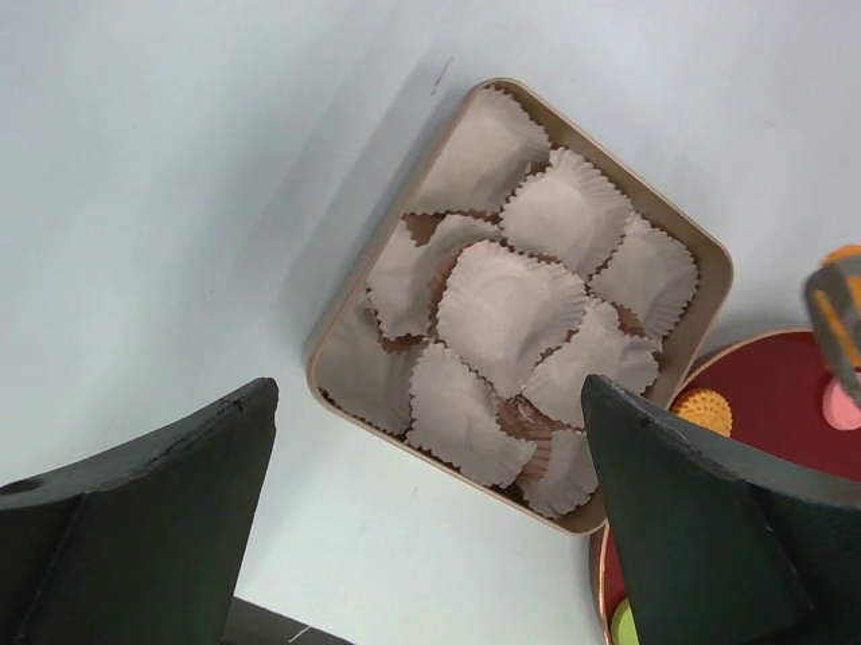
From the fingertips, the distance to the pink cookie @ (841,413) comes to 39.1 cm.
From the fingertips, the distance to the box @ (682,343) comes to 21.5 cm.
